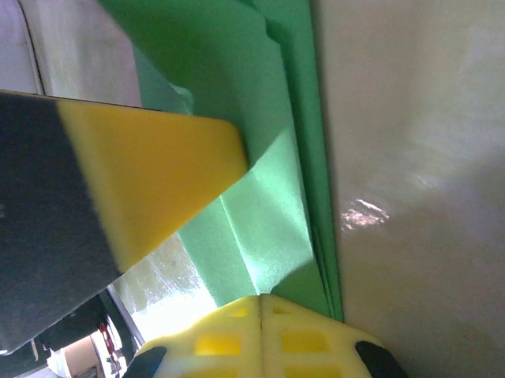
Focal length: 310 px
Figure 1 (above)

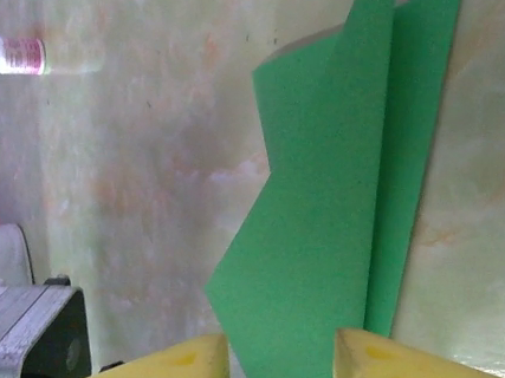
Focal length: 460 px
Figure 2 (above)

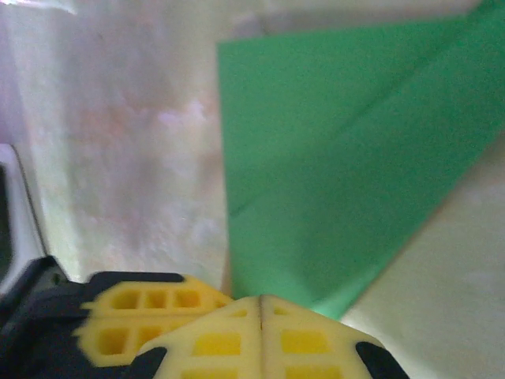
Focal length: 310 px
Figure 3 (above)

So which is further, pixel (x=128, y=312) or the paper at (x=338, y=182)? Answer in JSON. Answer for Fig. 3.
{"answer": "pixel (x=128, y=312)"}
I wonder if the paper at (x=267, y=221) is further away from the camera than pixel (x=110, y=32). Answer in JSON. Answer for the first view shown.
{"answer": false}
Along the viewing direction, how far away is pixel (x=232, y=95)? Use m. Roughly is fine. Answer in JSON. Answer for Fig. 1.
{"answer_m": 0.08}
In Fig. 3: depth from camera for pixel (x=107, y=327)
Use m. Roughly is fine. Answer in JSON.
{"answer_m": 0.10}
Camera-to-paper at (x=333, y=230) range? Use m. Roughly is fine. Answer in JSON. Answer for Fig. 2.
{"answer_m": 0.13}
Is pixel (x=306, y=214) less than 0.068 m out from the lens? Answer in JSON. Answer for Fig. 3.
{"answer": false}
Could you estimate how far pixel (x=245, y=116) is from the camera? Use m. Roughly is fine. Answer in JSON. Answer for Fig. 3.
{"answer_m": 0.10}
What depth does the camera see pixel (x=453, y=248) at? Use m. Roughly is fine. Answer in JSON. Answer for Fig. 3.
{"answer_m": 0.07}
